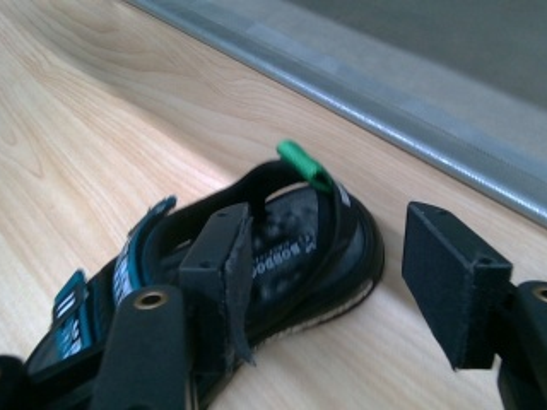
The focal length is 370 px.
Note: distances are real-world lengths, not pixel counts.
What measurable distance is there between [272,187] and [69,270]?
154 millimetres

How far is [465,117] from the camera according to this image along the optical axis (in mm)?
242

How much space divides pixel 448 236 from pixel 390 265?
13.0cm

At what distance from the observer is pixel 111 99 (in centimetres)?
31.2

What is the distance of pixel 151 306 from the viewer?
0.224 feet

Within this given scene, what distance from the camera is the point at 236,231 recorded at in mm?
88

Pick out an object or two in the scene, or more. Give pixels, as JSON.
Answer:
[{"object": "sandal", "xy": [296, 238]}]

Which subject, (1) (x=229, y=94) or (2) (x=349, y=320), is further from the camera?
(1) (x=229, y=94)

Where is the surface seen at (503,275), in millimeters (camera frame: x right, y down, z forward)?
(44, 14, 68)

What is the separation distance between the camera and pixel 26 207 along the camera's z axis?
272 millimetres

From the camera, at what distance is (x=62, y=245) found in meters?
0.251

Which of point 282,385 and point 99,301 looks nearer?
point 99,301

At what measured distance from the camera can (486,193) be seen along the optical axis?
212 millimetres

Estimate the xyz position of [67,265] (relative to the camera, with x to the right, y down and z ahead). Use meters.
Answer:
(-0.129, 0.038, 0.242)

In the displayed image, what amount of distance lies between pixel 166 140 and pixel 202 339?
22.7cm

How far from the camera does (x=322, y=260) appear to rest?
0.138 meters

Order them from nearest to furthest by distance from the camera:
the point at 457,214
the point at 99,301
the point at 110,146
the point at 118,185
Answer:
1. the point at 99,301
2. the point at 457,214
3. the point at 118,185
4. the point at 110,146

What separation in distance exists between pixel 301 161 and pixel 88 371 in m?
0.085
